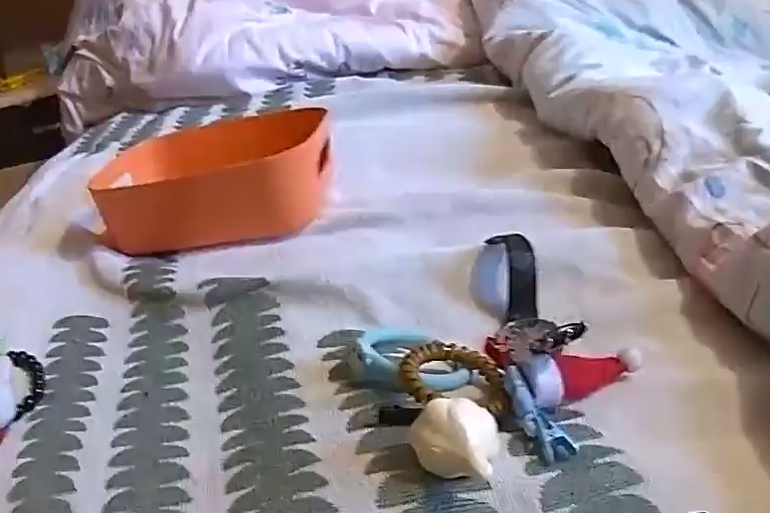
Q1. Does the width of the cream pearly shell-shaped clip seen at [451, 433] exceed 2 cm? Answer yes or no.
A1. yes

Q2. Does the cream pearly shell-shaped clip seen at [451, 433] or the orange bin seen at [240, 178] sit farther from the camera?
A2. orange bin

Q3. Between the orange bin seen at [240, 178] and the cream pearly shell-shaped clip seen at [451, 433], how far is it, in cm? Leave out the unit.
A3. 27.7

